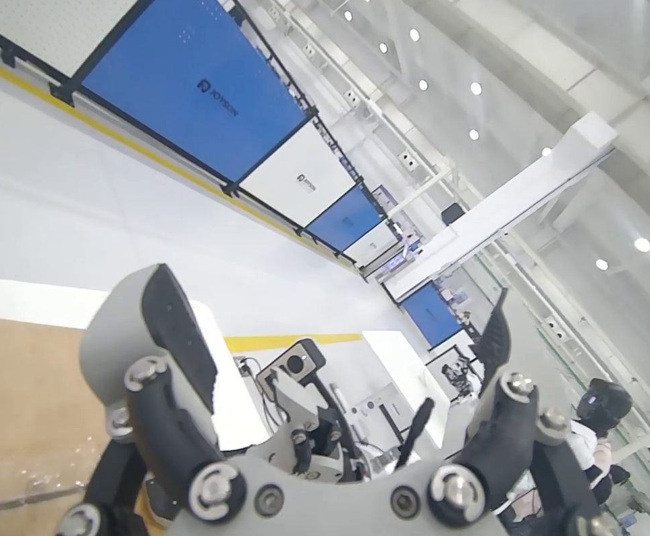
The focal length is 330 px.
depth to point [231, 235]	8.8 feet
depth reading for point [364, 73]	21.6 feet
point [617, 90] depth estimate	11.5 feet
excess range of point [489, 23] relative to point [296, 140]	4.3 feet
point-to-point distance point [142, 373]–point [489, 23]	19.5 feet
